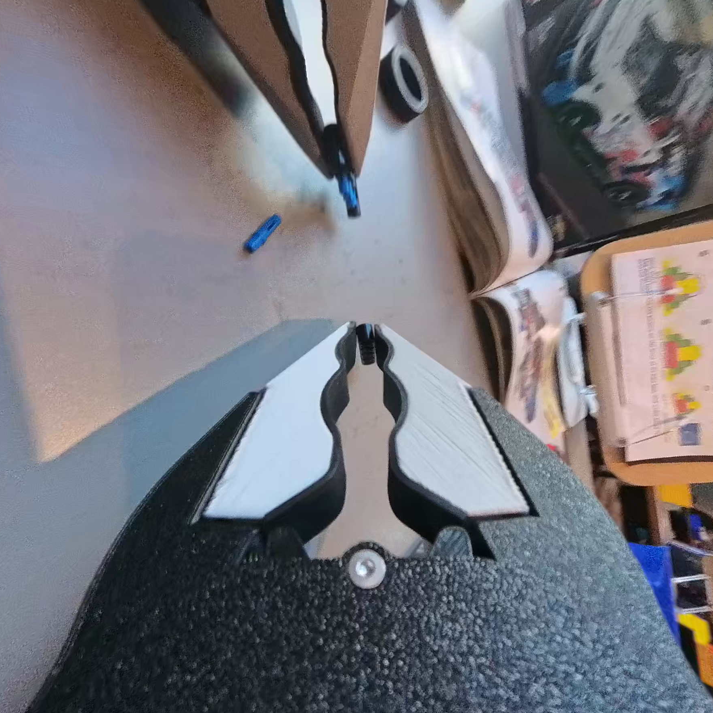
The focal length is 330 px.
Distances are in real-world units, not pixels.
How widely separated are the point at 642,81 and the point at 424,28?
1.359 feet

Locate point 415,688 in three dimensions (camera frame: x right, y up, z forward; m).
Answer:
(0.007, -0.041, 0.039)

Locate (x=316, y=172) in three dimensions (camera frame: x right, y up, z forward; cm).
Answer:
(-2.1, 10.0, 17.8)

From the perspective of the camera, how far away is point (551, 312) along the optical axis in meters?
0.364

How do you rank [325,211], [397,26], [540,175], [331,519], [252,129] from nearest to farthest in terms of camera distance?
[331,519]
[252,129]
[325,211]
[397,26]
[540,175]

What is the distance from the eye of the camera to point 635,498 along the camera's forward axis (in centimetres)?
146.4

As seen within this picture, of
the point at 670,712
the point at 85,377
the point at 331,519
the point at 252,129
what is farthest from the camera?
the point at 252,129

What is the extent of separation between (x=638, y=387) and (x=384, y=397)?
0.481 metres

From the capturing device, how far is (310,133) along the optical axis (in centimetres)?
13.4

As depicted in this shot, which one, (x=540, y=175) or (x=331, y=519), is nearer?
(x=331, y=519)

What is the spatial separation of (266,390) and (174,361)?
0.045 meters

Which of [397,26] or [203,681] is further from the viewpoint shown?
[397,26]

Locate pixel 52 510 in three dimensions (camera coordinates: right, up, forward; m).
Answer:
(-0.084, -0.043, 0.093)

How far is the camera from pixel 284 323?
6.03 inches

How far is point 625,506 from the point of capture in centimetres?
150.1

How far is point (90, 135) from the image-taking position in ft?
0.358

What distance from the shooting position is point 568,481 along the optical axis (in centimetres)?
6.8

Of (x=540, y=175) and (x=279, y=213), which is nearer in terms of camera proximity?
(x=279, y=213)

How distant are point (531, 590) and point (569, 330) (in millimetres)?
635

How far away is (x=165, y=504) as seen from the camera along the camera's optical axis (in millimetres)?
66

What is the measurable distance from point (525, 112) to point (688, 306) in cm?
37.9

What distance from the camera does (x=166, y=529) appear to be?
6.2cm

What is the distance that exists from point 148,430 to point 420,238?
0.216 metres
